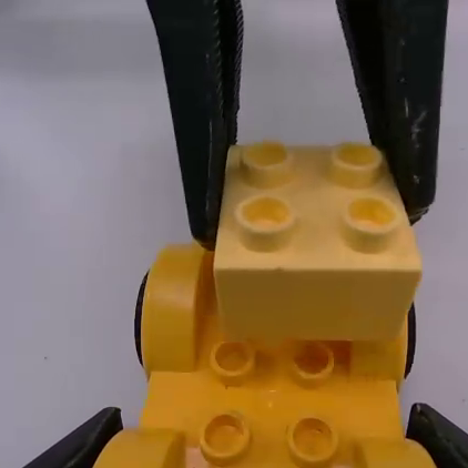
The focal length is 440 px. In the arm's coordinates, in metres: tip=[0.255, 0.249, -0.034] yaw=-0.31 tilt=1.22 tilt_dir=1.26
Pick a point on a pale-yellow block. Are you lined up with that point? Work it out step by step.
Pale-yellow block: pixel (318, 257)
Spot straight below the gripper: (267, 430)
Error right in the picture ≈ 0.009 m
Error up in the picture ≈ 0.009 m
Picture right, in the arm's axes = (cos(yaw), sin(yaw)) = (cos(-0.31), sin(-0.31)) = (0.952, -0.305)
Picture up, in the arm's axes = (-sin(yaw), cos(yaw)) = (0.305, 0.952)
Move = error right × picture right + error up × picture up = 0.009 × (0.952, -0.305) + 0.009 × (0.305, 0.952) = (0.011, 0.006) m
Target = tip + move = (0.255, 0.249) + (0.011, 0.006) = (0.266, 0.255) m
Length of the move = √(0.011² + 0.006²) = 0.013 m
Lined up (within 0.02 m)? 0.013 < 0.02, so yes
